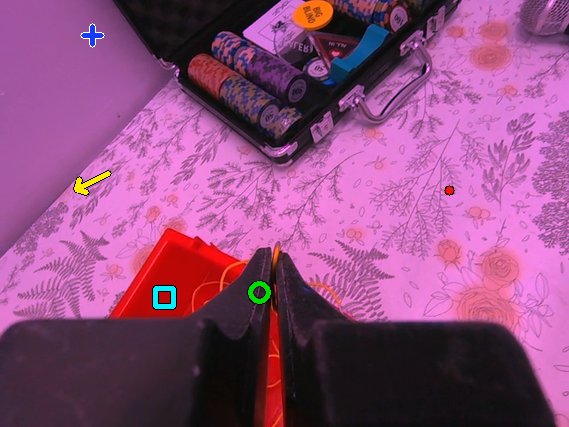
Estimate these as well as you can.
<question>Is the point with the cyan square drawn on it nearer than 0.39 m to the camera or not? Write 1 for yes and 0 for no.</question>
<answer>1</answer>
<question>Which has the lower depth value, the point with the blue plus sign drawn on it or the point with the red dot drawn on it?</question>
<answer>the point with the red dot drawn on it</answer>
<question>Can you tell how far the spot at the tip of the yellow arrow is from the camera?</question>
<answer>0.443 m</answer>
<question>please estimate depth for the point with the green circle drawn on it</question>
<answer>0.099 m</answer>
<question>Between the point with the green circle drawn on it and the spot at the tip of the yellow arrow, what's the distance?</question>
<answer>0.431 m</answer>
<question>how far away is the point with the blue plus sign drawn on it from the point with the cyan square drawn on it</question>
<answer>0.320 m</answer>
